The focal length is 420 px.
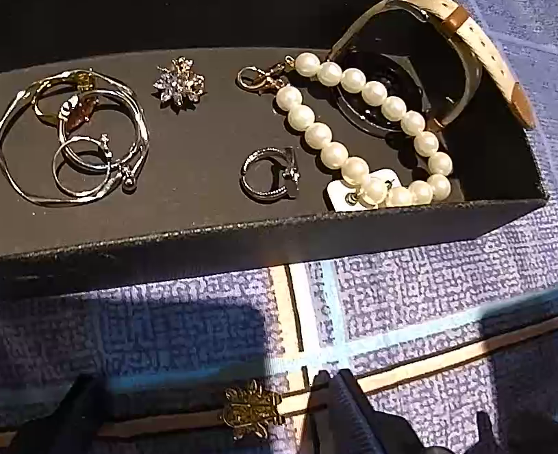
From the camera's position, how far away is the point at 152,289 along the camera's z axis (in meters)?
0.12

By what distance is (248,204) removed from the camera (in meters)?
0.14

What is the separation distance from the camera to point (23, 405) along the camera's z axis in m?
0.10

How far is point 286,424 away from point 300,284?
45 millimetres

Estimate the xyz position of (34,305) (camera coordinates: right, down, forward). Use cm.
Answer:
(-7.4, 2.3, 11.1)

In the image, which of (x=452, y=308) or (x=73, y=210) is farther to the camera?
(x=452, y=308)

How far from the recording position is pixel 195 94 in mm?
141

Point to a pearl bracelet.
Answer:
(363,127)

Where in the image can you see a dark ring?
(270, 175)

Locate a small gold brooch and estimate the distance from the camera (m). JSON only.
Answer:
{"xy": [252, 412], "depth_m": 0.117}

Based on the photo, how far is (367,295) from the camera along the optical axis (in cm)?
14.2

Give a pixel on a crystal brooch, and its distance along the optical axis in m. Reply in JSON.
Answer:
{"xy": [179, 82], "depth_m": 0.138}

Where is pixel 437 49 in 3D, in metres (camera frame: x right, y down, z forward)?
(0.073, -0.080, 0.168)

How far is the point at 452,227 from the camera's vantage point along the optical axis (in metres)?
0.14

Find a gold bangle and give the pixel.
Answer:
[20, 169]

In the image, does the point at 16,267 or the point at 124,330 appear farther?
the point at 124,330

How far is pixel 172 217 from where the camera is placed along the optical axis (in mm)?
133

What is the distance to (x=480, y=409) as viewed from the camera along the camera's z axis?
0.14 meters

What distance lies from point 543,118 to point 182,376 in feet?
0.75

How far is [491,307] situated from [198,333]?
115mm

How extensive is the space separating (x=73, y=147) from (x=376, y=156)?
11.3 centimetres

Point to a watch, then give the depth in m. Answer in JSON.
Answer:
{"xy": [445, 31], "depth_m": 0.120}
